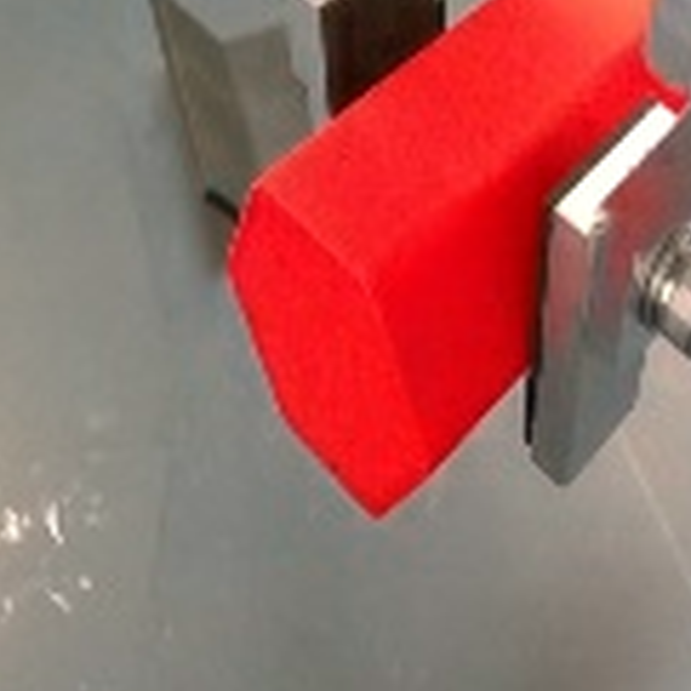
Prompt: Distance of pixel (505, 505) from the lens?
Response: Roughly 12.6 inches from the viewpoint.

Prompt: Distance of pixel (77, 551) from the lens?
Response: Roughly 12.9 inches from the viewpoint.

Prompt: Distance of pixel (688, 499) from the lens?
Response: Roughly 12.3 inches from the viewpoint.

Prompt: Distance of pixel (585, 305) from the lens?
Response: Roughly 4.2 inches from the viewpoint.

Prompt: Distance of pixel (25, 14) from the lens?
Response: Roughly 20.2 inches from the viewpoint.

Prompt: Distance of pixel (436, 248) from the lens?
Response: Roughly 4.3 inches from the viewpoint.

